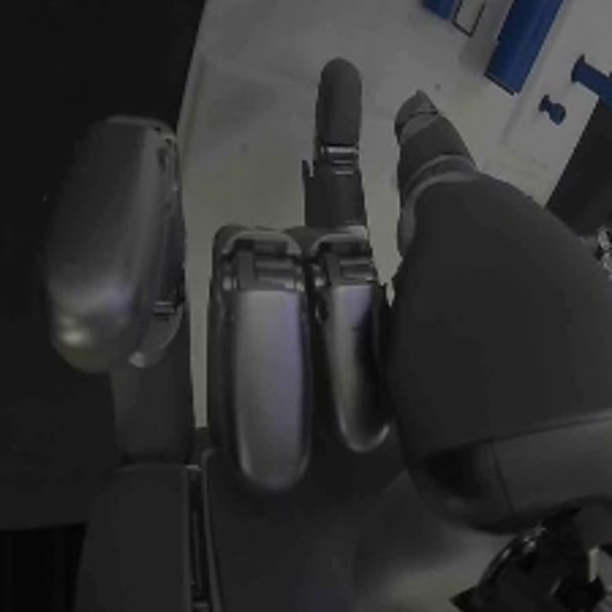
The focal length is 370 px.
1. Quick one: depth of the blue block near column 529, row 17? Give it in mm.
144 mm
2. For this image, determine the depth of the spot at column 327, row 17. Give it in mm.
135 mm
3. How far from the camera would you say the spot at column 270, row 156 is? Give it in mm.
156 mm
4. Measure how much further back the spot at column 480, row 104 is relative to the spot at column 289, row 58. Give it in mm.
64 mm
5. Which is farther away in this picture, the spot at column 150, row 104 or the spot at column 281, row 189?
the spot at column 281, row 189
6. the depth at the spot at column 401, row 42? Give it in mm.
156 mm
7. Kindly provide the distance between the spot at column 480, row 104 and the blue block near column 529, row 17. Give it in mm.
63 mm
8. Let me check the distance from the spot at column 401, row 42 to the spot at column 150, row 104. Give it in mm.
120 mm
